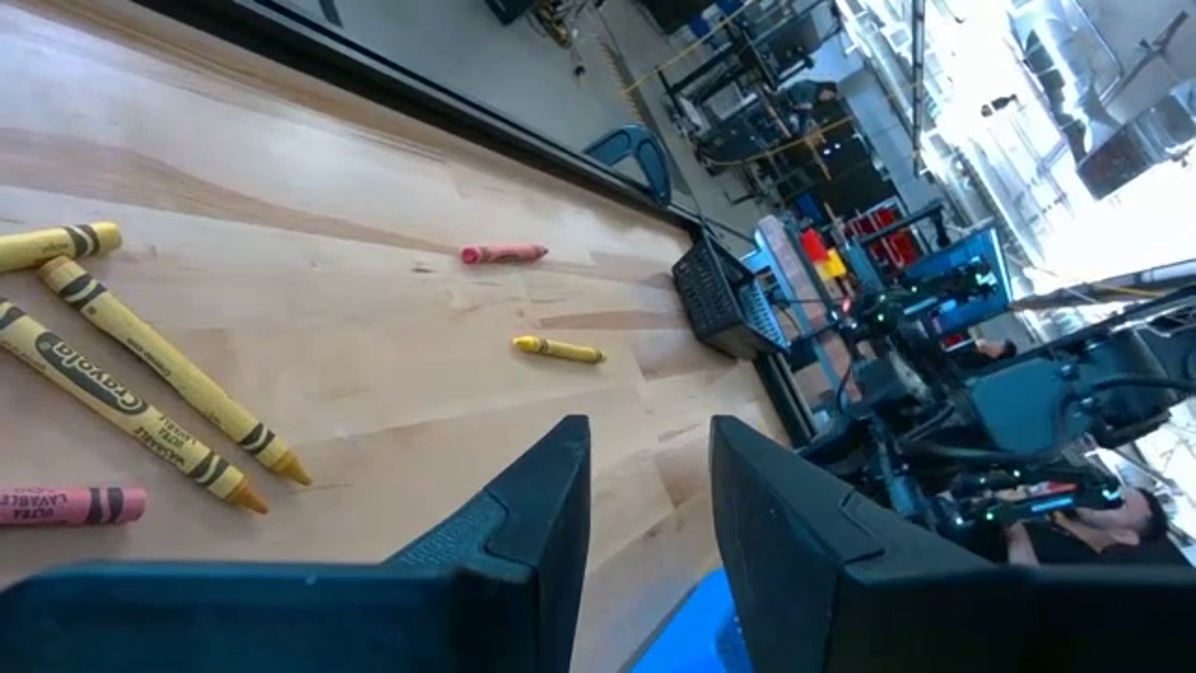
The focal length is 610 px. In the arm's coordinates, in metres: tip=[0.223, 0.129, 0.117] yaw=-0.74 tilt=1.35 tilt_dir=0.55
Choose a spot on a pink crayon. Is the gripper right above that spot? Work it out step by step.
Pink crayon: at (34, 505)
Spot straight below the gripper: (250, 645)
Error right in the image ~ -0.063 m
Error up in the image ~ 0.009 m
Image right, in the arm's axes = (cos(yaw), sin(yaw)) = (cos(-0.74), sin(-0.74)) = (0.738, -0.674)
Image up, in the arm's axes = (-sin(yaw), cos(yaw)) = (0.674, 0.738)
Move = error right * image right + error up * image up = -0.063 * (0.738, -0.674) + 0.009 * (0.674, 0.738) = (-0.040, 0.049) m
Target = tip + move = (0.223, 0.129) + (-0.040, 0.049) = (0.183, 0.178) m
Length of the move = sqrt((-0.040)**2 + 0.049**2) = 0.063 m
Lined up (within 0.02 m)? 0.063 >= 0.02, so no
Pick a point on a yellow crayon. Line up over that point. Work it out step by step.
Yellow crayon: at (68, 279)
Spot straight below the gripper: (250, 645)
Error right in the image ~ -0.092 m
Error up in the image ~ 0.065 m
Image right, in the arm's axes = (cos(yaw), sin(yaw)) = (cos(-0.74), sin(-0.74)) = (0.738, -0.674)
Image up, in the arm's axes = (-sin(yaw), cos(yaw)) = (0.674, 0.738)
Move = error right * image right + error up * image up = -0.092 * (0.738, -0.674) + 0.065 * (0.674, 0.738) = (-0.024, 0.110) m
Target = tip + move = (0.223, 0.129) + (-0.024, 0.110) = (0.199, 0.239) m
Length of the move = sqrt((-0.024)**2 + 0.110**2) = 0.113 m
Already lined up (within 0.02 m)? 0.113 >= 0.02, so no
